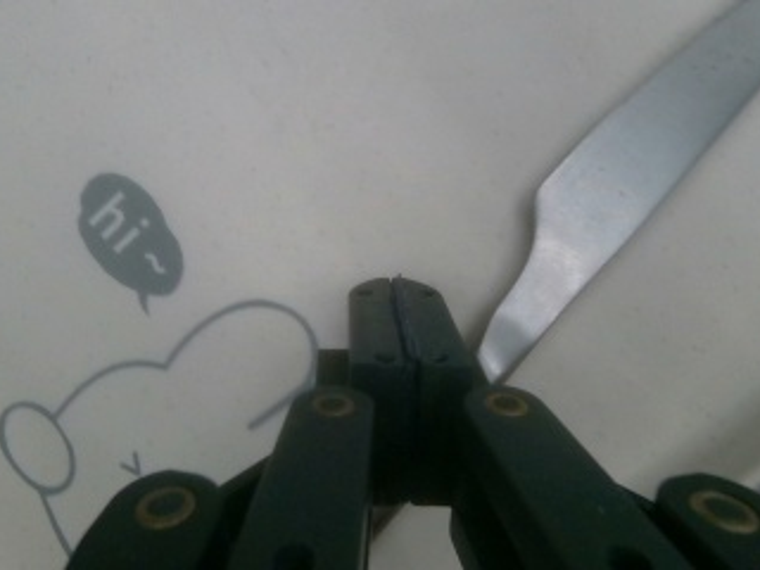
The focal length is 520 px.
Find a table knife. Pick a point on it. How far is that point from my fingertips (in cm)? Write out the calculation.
Where the fingertips would meet: at (384, 315), depth ~ 11.2 cm
Table knife: at (651, 155), depth ~ 11.4 cm
Forward = object depth - fingertip depth = 11.4 - 11.2 = 0.2 cm
Right of the fingertips ~ 6.0 cm
Down from the fingertips ~ -3.5 cm
Total distance = sqrt(forward**2 + right**2 + down**2) = sqrt(0.2**2 + 6.0**2 + (-3.5)**2) = 6.9 cm
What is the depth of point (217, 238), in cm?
11.9
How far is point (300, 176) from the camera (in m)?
0.119
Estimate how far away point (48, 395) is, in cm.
11.8
